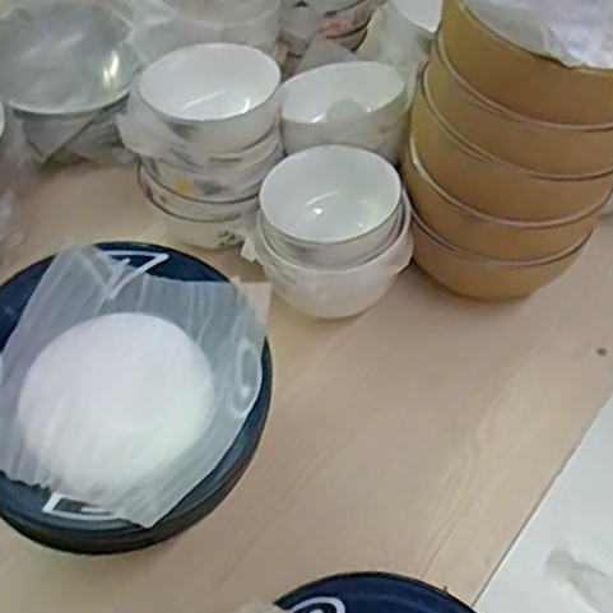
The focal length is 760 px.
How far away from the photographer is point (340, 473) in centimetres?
58.9

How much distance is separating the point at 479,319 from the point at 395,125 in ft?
0.615

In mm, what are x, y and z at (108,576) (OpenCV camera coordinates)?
(-136, 186, 540)

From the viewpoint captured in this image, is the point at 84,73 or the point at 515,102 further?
the point at 84,73

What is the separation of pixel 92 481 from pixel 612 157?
1.379 feet

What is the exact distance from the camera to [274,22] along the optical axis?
72.3 cm

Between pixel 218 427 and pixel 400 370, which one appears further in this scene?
pixel 400 370

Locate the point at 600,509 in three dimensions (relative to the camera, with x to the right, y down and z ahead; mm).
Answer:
(222, 152, 577)

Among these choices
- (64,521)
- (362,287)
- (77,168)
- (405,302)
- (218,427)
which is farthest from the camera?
(77,168)

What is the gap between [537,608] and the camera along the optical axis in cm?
53.3

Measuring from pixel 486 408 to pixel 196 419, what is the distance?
0.249 meters

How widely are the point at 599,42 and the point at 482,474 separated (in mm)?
349

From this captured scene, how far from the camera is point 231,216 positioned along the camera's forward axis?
649 millimetres

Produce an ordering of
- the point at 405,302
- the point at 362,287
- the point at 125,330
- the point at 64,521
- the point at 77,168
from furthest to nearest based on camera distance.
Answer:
1. the point at 77,168
2. the point at 405,302
3. the point at 362,287
4. the point at 125,330
5. the point at 64,521

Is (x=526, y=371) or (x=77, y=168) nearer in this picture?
(x=526, y=371)

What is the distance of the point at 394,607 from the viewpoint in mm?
476

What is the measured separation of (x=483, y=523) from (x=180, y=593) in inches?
8.78

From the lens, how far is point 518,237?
614 millimetres

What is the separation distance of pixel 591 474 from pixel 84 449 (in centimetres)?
37.9

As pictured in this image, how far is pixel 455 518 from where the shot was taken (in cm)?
57.2

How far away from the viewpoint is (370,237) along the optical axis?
1.948 feet

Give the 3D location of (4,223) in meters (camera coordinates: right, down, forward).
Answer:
(-0.247, -0.068, 0.629)

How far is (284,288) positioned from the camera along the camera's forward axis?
0.615 m
